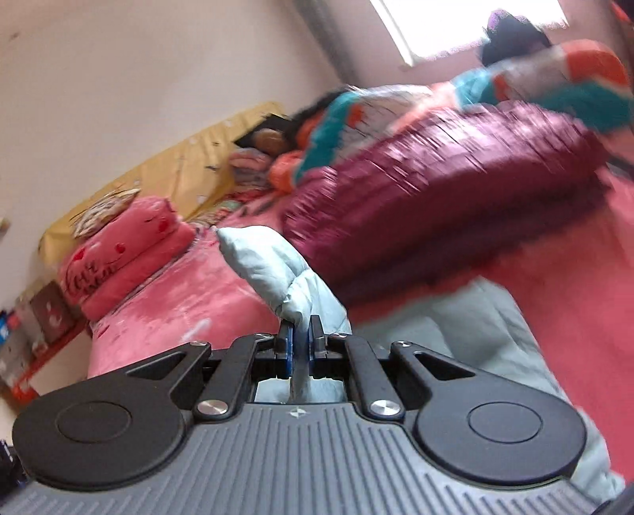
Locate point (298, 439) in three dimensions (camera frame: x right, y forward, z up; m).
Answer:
(-0.004, 0.050, -0.034)

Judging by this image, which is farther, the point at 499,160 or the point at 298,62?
the point at 298,62

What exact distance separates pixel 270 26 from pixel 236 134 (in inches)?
48.98

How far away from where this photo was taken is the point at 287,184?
1136 mm

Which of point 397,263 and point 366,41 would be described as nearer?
point 397,263

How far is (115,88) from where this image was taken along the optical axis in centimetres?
129.2

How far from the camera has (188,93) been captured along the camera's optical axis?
1590 millimetres

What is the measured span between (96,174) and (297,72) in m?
1.733

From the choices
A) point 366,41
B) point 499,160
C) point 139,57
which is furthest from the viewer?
point 366,41

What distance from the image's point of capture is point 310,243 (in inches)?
13.05

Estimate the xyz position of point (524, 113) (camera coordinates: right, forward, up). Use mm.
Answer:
(297, 298, 223)

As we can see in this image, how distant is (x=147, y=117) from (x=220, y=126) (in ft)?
1.682

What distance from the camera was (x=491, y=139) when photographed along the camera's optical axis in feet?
0.897

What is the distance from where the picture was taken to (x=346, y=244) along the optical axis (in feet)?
1.061

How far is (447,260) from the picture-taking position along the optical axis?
29.8 cm

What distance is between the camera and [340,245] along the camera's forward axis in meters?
0.324

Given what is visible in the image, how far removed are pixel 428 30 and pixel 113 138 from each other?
93.42 inches

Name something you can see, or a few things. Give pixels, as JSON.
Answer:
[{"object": "pale quilted jacket", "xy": [277, 269]}]
